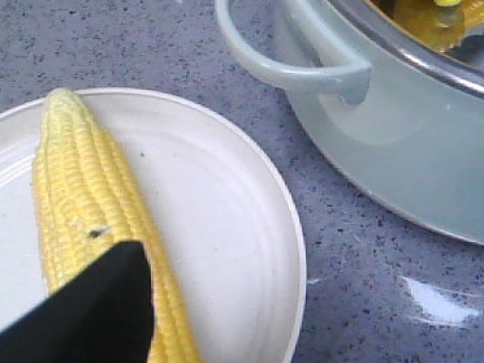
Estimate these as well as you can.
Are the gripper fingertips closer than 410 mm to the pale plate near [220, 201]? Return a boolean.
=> true
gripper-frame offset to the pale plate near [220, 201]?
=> left by 54 mm, down by 87 mm and forward by 184 mm
